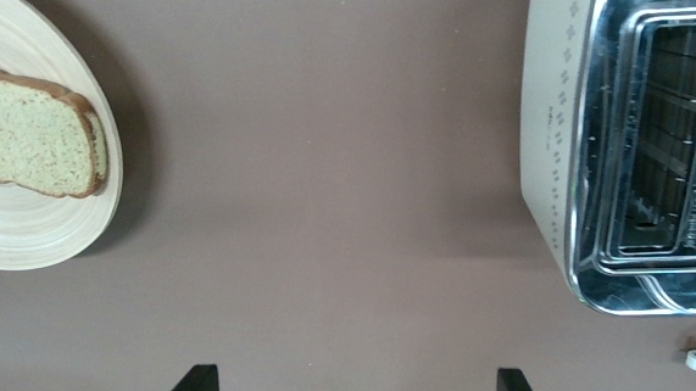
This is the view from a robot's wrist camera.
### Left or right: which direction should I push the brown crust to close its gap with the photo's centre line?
right

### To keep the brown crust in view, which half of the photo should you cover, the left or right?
right

